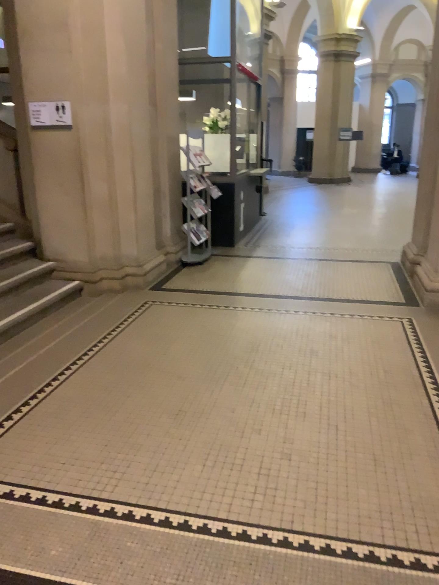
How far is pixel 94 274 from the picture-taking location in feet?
16.2

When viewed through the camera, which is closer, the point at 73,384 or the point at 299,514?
the point at 299,514

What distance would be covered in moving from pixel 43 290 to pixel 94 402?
6.35ft

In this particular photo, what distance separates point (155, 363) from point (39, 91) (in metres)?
2.86

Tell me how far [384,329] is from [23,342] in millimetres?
2858

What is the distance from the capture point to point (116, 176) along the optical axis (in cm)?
483

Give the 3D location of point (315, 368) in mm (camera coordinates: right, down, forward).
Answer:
(658, 556, 3293)

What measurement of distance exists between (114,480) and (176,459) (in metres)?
0.31

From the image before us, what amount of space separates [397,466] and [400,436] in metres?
0.26

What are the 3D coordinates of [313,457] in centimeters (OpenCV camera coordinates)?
(46, 83, 236)

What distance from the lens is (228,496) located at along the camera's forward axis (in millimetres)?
2102

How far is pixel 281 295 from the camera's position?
4.82 meters

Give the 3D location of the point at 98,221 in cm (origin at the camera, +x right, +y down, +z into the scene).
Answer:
(-120, -64, 483)

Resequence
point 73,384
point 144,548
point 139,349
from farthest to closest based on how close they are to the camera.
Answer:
point 139,349 → point 73,384 → point 144,548

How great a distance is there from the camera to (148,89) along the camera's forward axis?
4887 millimetres

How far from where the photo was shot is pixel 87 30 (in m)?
4.36

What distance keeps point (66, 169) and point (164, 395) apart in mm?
2735

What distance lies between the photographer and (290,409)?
279 centimetres

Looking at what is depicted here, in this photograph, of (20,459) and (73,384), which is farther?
(73,384)

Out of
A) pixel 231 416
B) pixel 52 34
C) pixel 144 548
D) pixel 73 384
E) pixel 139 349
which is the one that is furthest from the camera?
pixel 52 34

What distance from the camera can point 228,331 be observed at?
394 centimetres

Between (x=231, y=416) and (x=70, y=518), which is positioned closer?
(x=70, y=518)

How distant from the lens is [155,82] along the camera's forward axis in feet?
16.2
